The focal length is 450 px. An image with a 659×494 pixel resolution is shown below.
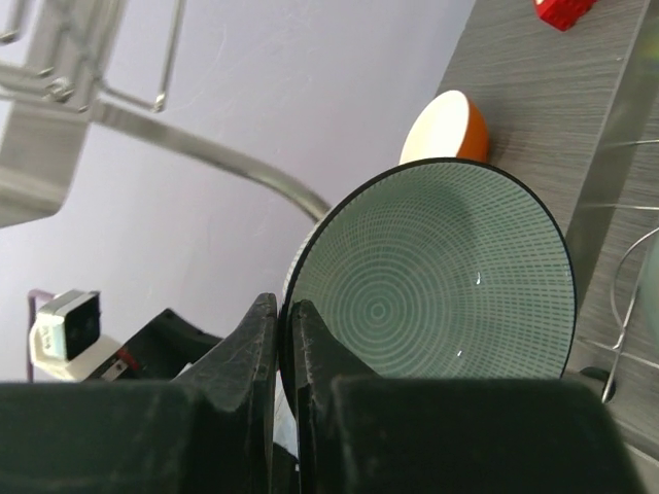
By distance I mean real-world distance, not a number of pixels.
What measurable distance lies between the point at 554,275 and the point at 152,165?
1.905ft

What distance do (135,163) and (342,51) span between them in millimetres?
339

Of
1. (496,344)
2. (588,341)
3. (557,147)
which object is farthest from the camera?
(557,147)

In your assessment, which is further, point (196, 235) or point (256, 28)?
point (196, 235)

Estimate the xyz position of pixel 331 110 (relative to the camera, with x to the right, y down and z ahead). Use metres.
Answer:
(0.001, -0.204, 0.671)

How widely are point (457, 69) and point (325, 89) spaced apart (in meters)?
0.183

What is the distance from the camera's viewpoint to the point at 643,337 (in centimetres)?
29.2

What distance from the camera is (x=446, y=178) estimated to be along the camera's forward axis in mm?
157

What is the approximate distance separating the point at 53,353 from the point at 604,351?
0.388 m

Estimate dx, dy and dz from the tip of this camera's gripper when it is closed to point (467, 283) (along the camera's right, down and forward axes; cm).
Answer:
(7.1, -0.5, 3.8)

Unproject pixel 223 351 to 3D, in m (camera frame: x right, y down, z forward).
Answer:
(-0.022, 0.022, 0.093)

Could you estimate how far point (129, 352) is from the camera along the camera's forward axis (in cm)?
34.5

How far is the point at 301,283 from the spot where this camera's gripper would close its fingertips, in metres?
0.010

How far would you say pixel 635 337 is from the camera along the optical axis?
0.295 m

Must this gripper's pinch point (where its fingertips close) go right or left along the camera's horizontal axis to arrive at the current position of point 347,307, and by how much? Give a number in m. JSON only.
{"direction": "right", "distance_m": 0.022}

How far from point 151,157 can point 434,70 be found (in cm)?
44.1

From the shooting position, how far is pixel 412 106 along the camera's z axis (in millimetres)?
701

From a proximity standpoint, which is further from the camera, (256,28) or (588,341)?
(256,28)

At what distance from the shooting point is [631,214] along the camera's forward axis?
324 mm

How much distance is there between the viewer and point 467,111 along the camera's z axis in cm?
44.8

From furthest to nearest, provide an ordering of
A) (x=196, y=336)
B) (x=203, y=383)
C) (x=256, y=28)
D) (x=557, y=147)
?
(x=256, y=28)
(x=557, y=147)
(x=196, y=336)
(x=203, y=383)

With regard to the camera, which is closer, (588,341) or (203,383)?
(203,383)

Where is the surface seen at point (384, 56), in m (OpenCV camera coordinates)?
(0.080, -0.281, 0.666)

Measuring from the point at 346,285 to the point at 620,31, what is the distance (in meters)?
0.366

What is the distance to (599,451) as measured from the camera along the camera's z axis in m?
0.032

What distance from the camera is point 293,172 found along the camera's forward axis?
0.686m

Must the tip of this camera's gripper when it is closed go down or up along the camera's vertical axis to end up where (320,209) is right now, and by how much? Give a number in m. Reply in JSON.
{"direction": "up", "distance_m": 0.039}
